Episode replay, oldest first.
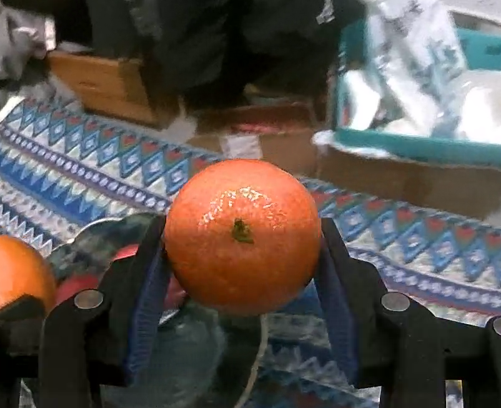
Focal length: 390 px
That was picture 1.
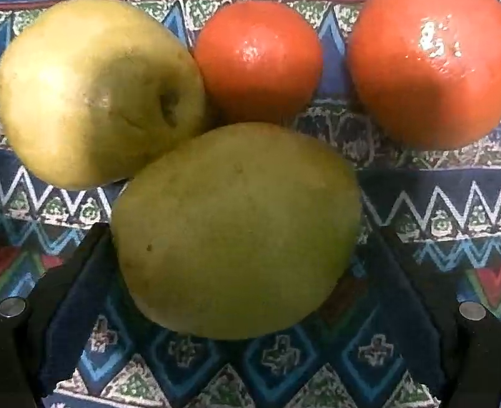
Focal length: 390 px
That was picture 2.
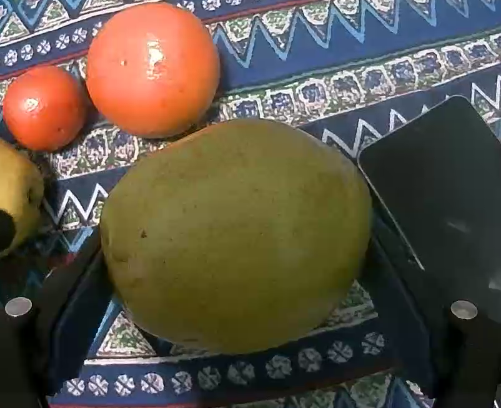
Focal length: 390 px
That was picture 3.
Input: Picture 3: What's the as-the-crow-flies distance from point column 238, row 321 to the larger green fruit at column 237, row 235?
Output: around 0.9 inches
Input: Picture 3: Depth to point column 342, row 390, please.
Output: around 6.1 inches
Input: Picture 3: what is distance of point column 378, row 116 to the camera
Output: around 7.3 inches
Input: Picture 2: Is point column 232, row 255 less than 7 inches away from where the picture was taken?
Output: yes
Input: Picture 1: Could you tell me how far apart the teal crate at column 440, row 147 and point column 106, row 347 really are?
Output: around 19.8 inches
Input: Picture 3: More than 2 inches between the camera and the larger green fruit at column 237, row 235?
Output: yes
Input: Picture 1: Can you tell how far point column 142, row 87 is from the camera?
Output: around 33.6 inches
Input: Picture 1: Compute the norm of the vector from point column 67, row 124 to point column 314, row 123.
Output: around 18.8 inches
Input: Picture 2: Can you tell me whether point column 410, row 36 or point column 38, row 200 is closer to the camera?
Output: point column 410, row 36
